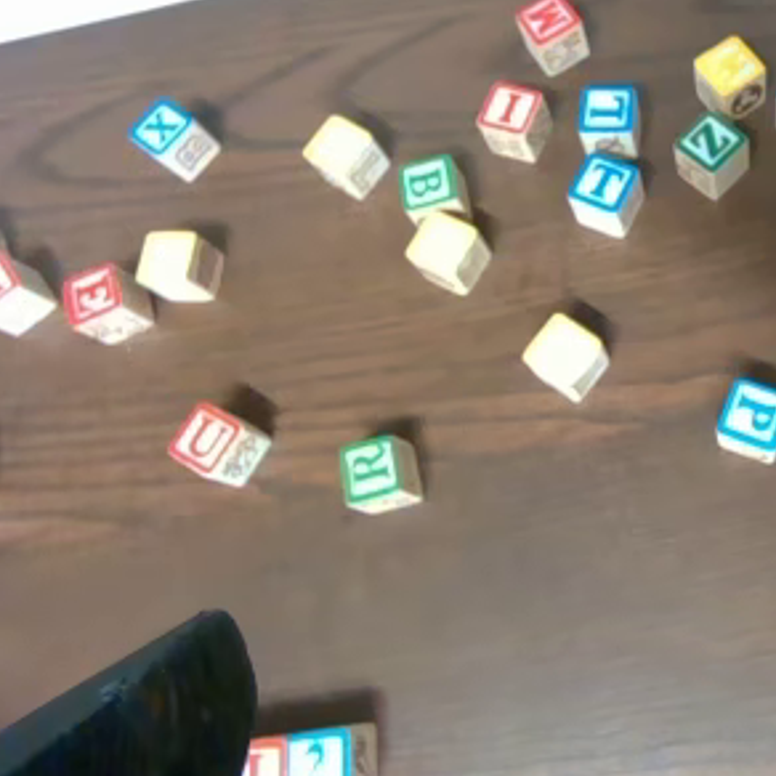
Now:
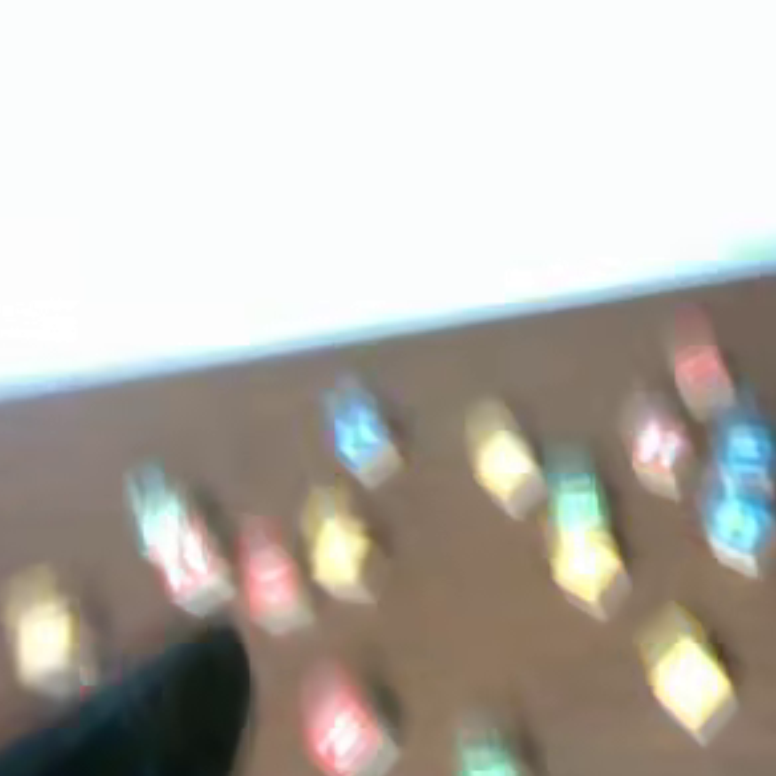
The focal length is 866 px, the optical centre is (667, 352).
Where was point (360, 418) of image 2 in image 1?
[167, 104]
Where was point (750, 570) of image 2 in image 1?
[615, 229]
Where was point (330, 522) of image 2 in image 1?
[151, 222]
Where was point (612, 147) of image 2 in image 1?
out of view
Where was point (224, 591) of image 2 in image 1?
[38, 302]
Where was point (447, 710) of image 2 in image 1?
[317, 398]
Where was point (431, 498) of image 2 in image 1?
[262, 185]
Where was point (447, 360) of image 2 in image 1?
[255, 27]
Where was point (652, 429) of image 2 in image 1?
[499, 86]
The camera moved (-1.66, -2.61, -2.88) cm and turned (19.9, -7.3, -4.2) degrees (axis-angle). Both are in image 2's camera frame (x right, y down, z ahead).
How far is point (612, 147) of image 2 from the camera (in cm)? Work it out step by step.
Match in image 1: out of view, so can't triangulate
Estimated depth: about 57.4 cm
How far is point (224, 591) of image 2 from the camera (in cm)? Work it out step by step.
Match in image 1: (38, 302)
Lens distortion: too large to triangulate
Estimated depth: about 55.6 cm
